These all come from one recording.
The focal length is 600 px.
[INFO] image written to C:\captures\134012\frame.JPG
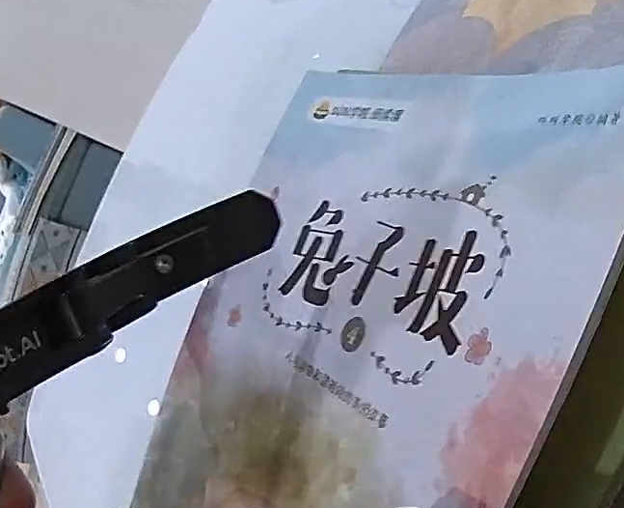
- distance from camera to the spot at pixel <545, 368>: 4 inches
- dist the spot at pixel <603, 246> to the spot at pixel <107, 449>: 12 inches
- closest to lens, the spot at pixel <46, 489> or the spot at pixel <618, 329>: the spot at pixel <618, 329>
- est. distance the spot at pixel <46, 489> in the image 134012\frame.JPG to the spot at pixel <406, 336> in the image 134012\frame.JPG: 15 inches
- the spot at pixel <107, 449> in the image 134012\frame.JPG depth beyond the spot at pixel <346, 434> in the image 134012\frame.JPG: 7 inches
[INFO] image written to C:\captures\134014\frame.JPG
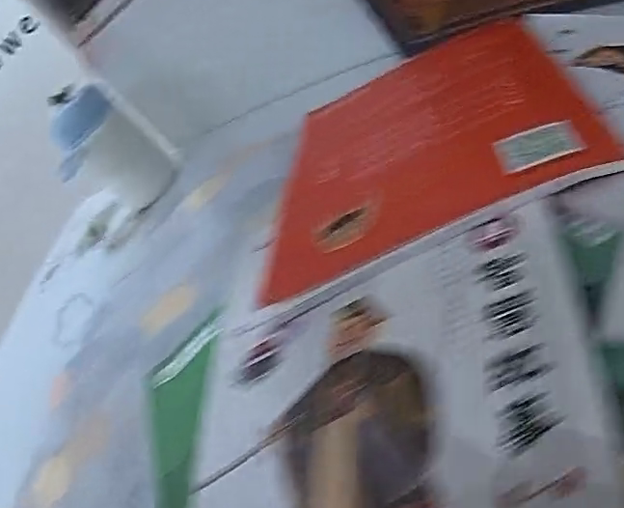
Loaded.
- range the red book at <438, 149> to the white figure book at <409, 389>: 5 inches
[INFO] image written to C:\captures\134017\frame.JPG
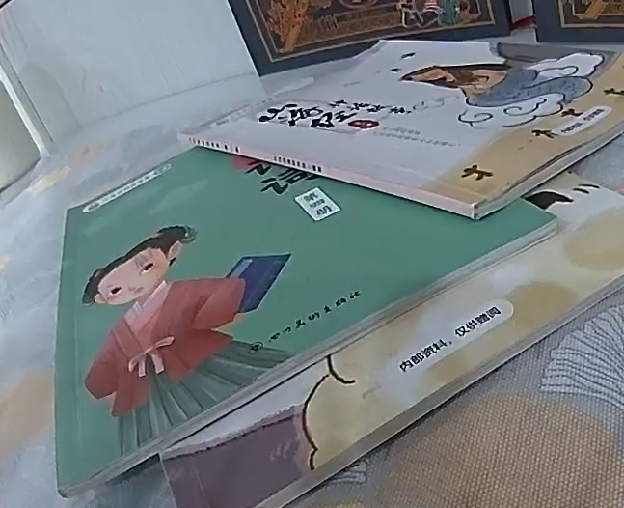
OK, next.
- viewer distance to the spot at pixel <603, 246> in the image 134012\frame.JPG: 4 inches
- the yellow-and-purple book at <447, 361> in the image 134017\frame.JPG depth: 6 inches
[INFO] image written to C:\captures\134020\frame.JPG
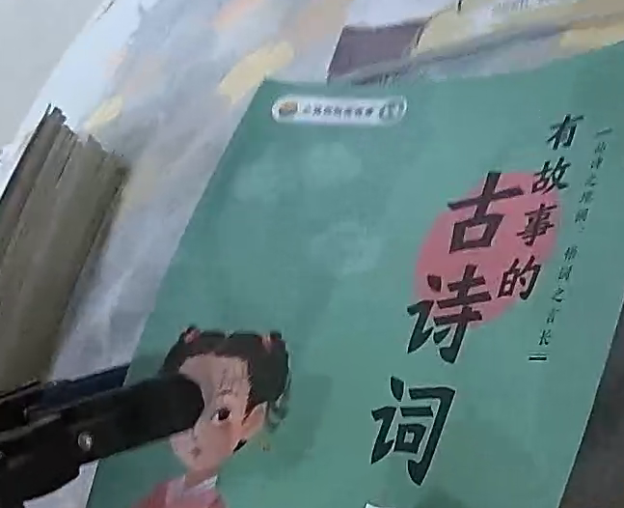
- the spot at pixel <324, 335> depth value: 7 inches
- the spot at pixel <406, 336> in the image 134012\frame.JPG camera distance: 6 inches
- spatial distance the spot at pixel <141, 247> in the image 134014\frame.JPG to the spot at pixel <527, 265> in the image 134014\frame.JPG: 16 inches
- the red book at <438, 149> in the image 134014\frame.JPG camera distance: 11 inches
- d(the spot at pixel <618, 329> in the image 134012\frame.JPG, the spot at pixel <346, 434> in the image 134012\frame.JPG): 3 inches
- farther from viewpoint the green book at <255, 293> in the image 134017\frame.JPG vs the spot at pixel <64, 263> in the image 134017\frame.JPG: the spot at pixel <64, 263> in the image 134017\frame.JPG
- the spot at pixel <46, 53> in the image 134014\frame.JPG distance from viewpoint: 66 inches
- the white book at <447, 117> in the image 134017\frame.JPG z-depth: 10 inches
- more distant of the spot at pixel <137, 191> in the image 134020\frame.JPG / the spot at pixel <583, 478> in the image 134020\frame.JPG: the spot at pixel <137, 191> in the image 134020\frame.JPG
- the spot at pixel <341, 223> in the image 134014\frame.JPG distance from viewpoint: 11 inches
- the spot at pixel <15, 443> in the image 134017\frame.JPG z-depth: 8 inches
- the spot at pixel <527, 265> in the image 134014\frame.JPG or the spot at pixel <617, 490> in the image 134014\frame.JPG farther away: the spot at pixel <527, 265> in the image 134014\frame.JPG
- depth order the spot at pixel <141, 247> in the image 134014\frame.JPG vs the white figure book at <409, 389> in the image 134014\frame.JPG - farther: the spot at pixel <141, 247> in the image 134014\frame.JPG
